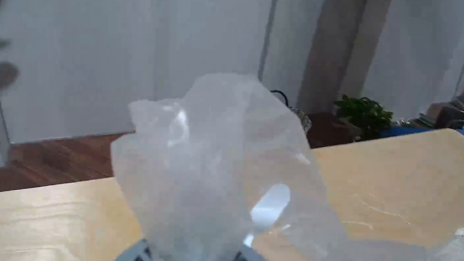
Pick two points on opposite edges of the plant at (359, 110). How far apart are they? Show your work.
Physical size ≈ 30.5 cm
Edges: (342, 96), (383, 130)
Apparent size = √((383 − 342)² + (130 − 96)²) = 53 px
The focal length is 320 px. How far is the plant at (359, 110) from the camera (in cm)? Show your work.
Depth = focal length × physical size / apparent size = 320 × 30.5 / 53 = 184.2 cm
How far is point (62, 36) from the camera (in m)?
1.44
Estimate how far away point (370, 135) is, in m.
1.78
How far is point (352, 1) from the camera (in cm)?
181.1
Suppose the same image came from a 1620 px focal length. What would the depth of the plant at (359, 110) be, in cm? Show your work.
Depth = focal length × physical size / apparent size = 1620 × 30.5 / 53 = 932.3 cm
